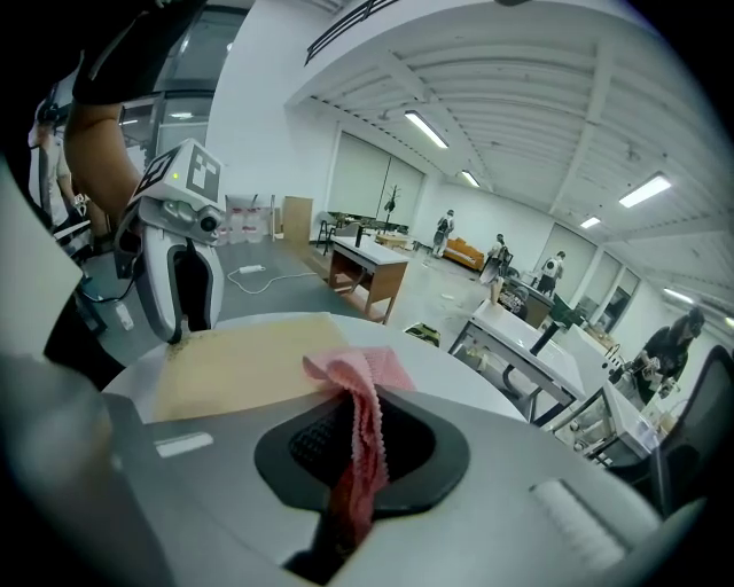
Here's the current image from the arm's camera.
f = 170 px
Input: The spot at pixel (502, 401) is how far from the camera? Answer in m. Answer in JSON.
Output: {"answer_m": 0.17}
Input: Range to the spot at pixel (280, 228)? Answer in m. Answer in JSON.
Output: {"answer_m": 3.16}
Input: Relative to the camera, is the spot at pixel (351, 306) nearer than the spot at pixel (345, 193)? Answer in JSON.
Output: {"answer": true}
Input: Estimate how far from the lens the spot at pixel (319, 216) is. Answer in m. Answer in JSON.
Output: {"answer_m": 3.68}
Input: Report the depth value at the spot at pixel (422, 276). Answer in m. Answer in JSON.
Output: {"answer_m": 3.71}
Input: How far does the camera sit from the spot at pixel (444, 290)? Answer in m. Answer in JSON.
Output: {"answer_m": 3.29}
